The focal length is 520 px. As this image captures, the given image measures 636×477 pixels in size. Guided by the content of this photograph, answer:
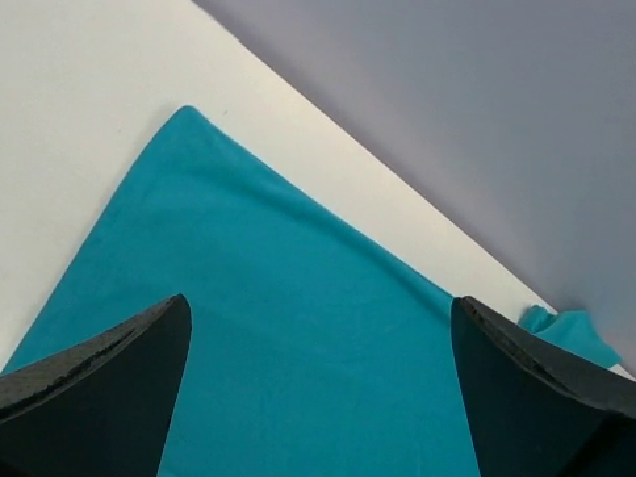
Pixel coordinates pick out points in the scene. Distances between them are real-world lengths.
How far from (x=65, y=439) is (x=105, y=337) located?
31 mm

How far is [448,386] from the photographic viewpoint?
437 millimetres

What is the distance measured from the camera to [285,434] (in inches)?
13.42

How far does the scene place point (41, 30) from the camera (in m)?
0.35

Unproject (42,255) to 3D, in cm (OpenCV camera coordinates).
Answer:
(-15.7, 1.0, 29.9)

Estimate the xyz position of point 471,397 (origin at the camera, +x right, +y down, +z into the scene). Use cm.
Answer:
(3.8, 4.0, 12.7)

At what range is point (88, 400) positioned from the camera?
0.09 meters

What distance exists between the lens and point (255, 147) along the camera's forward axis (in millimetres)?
413

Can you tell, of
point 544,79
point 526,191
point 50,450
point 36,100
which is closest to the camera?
point 50,450

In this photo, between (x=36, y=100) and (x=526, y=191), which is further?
(x=526, y=191)

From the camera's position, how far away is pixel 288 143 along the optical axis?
1.423ft

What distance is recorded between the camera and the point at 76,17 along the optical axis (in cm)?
36.7

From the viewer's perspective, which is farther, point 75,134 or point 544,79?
point 544,79

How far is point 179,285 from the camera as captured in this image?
33.7 cm

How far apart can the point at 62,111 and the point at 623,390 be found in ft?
1.15

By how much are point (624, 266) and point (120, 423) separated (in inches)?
20.41

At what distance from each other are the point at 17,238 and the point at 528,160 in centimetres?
38.8

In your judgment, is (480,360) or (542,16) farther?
(542,16)

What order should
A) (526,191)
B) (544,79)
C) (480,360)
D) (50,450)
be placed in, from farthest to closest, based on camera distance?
(526,191) → (544,79) → (480,360) → (50,450)

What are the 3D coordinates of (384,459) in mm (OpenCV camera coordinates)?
(49, 163, 376)

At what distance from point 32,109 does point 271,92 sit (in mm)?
186

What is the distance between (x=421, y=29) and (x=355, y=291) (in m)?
0.21

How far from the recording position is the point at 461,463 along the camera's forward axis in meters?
0.42
